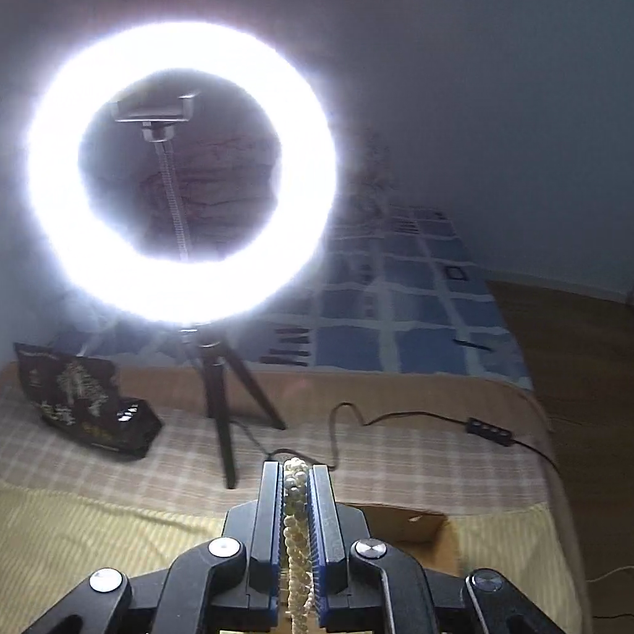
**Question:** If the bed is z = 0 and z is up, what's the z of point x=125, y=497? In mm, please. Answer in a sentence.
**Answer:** Its height is 0 mm.

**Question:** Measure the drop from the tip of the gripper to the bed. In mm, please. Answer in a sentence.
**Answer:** The drop is 274 mm.

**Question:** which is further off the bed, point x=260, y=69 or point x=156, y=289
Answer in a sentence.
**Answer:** It's point x=260, y=69.

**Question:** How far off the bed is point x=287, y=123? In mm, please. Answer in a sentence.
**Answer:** It's 378 mm up.

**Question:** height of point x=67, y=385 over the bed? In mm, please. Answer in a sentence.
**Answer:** It's 100 mm up.

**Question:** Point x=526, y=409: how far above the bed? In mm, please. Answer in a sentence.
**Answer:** Its height is 0 mm.

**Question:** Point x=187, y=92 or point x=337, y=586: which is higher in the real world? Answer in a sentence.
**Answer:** It's point x=187, y=92.

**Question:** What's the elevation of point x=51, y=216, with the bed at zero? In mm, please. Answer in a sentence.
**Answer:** Its height is 333 mm.

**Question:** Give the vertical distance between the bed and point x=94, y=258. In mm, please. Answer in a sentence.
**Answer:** It's 280 mm up.

